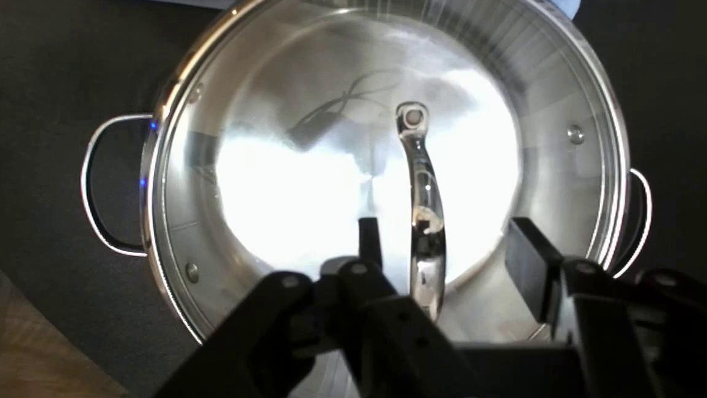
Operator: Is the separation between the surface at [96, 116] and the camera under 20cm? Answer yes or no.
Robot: No
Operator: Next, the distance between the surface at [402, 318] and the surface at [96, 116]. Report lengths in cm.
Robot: Approx. 29.6cm
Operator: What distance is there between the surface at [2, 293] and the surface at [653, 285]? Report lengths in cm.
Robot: Approx. 138.4cm
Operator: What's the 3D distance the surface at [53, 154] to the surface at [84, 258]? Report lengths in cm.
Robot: Approx. 7.8cm
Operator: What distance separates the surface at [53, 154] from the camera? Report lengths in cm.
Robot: Approx. 31.6cm
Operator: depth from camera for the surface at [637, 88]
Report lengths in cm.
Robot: Approx. 33.5cm
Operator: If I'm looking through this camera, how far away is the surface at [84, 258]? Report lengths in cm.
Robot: Approx. 33.7cm
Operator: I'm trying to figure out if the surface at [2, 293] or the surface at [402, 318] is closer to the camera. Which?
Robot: The surface at [402, 318]
